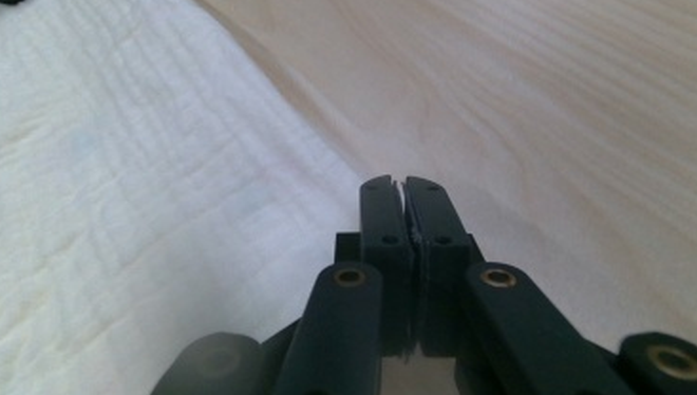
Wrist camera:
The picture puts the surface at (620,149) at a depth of 5 inches.
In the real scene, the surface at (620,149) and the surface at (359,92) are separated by 3 inches, point to point.
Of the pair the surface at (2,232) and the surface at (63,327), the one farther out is the surface at (2,232).
